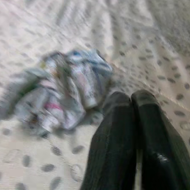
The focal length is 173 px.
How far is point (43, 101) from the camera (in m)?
0.141
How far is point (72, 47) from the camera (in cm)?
22.0
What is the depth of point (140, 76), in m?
0.184
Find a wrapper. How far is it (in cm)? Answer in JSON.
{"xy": [56, 92], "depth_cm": 14.3}
